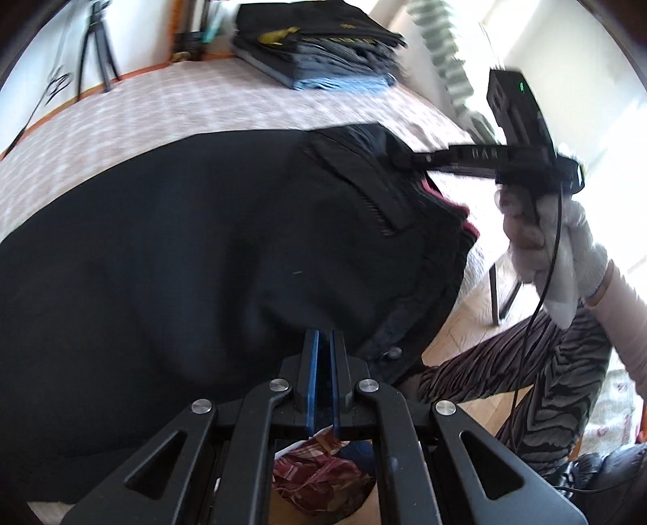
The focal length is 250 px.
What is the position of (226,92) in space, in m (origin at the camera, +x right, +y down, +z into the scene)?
(-0.131, -0.247, 0.256)

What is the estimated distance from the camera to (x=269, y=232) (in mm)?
149

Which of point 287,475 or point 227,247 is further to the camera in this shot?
point 287,475

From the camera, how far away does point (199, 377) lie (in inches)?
4.23

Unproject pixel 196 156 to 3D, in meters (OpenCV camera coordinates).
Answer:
(-0.093, -0.087, 0.154)

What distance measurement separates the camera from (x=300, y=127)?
0.244 metres

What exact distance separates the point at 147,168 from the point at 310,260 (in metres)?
0.154

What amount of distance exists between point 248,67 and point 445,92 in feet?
1.628

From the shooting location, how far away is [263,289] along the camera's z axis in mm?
133

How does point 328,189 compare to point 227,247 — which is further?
point 328,189

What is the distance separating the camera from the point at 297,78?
0.924 feet

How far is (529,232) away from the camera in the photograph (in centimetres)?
14.4

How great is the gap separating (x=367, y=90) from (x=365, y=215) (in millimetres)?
366

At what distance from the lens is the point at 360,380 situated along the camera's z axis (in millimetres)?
76

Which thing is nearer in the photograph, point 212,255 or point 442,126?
point 212,255

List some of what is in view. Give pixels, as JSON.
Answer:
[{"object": "waistband button", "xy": [394, 352]}]

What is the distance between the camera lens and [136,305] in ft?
0.380

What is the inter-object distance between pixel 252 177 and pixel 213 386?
13.5 cm
